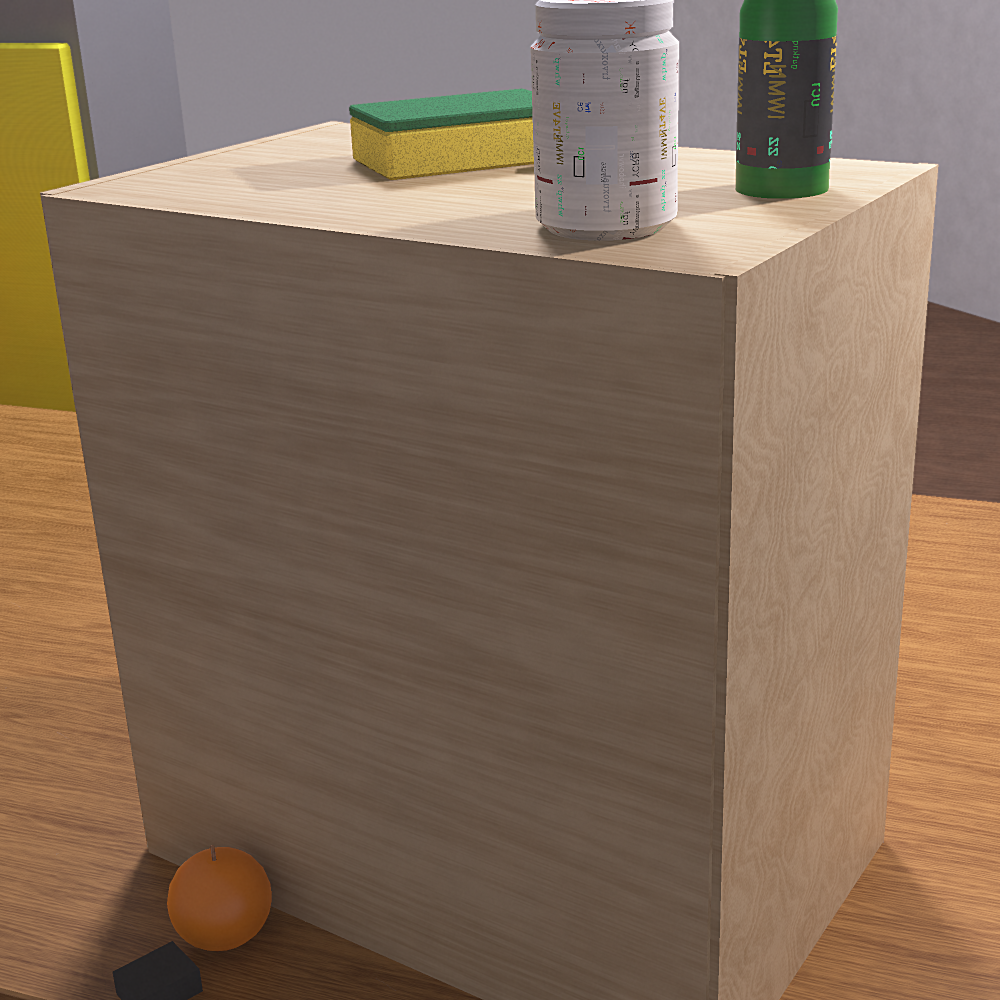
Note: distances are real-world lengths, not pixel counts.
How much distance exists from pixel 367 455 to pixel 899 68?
182.60 inches

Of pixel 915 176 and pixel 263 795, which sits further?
pixel 263 795

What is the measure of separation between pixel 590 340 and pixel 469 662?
19.9 cm

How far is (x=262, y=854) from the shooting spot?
3.010ft

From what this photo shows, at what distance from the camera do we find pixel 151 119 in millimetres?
1990

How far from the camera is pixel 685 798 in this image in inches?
27.89

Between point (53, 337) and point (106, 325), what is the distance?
1239mm

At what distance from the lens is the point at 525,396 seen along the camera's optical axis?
2.215ft

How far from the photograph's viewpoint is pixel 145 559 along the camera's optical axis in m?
0.876

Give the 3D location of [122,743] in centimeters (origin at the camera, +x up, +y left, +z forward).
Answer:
(-18.6, 28.8, 111.5)

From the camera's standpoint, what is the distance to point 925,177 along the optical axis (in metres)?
0.778

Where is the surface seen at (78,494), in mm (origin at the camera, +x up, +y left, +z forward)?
(6, 454, 1573)

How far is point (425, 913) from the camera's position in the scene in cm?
84.9

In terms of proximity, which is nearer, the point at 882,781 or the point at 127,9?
the point at 882,781

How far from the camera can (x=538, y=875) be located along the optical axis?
2.575 ft

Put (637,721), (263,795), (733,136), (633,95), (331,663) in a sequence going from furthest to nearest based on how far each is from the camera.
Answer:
(733,136) > (263,795) > (331,663) > (637,721) > (633,95)

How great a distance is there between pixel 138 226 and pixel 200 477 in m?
0.142
